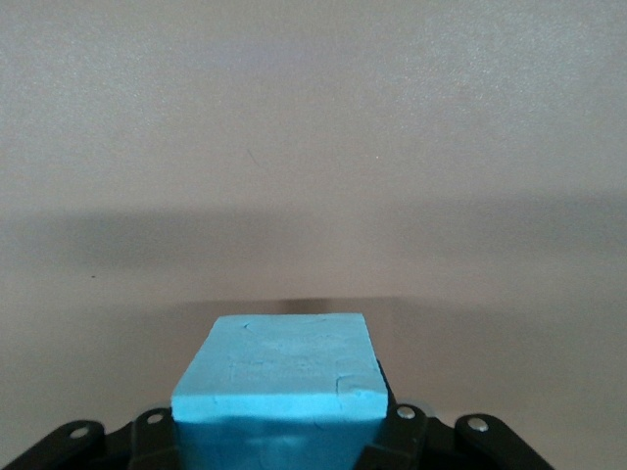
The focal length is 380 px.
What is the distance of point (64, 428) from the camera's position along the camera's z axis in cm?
10.4

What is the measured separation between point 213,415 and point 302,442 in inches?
1.07

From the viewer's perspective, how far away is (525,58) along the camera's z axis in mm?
177

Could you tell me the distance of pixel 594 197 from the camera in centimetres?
19.0

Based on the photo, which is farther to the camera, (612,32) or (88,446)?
(612,32)

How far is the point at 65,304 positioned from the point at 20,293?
1.01 inches

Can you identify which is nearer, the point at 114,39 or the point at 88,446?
the point at 88,446

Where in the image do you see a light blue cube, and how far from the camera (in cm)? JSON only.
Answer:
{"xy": [276, 392], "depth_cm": 10.8}

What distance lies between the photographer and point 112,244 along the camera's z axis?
20.1cm

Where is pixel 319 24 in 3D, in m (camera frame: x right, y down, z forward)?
(0.002, -0.099, 0.176)

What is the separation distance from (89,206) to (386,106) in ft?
0.527

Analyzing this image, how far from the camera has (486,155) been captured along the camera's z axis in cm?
18.7

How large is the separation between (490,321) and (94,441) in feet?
0.613

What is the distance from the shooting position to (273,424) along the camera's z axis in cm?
10.9

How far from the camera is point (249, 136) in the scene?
7.39 inches

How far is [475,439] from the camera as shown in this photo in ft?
0.324

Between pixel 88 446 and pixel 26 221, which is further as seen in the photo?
pixel 26 221

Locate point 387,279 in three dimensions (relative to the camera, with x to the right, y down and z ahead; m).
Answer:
(0.038, 0.023, 0.202)
